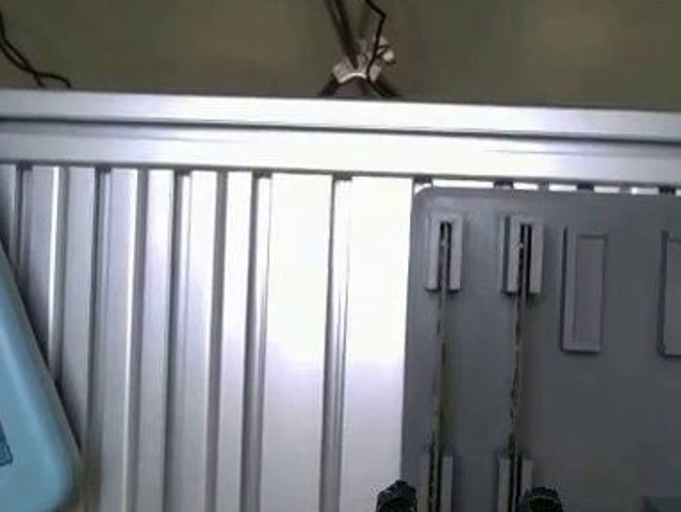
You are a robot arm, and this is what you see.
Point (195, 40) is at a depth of 125.5 centimeters.
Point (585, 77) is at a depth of 116.8 centimeters.
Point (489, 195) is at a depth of 33.1 centimeters.
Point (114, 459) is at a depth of 35.1 centimeters.
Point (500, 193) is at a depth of 33.1 centimeters.
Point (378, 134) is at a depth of 34.8 centimeters.
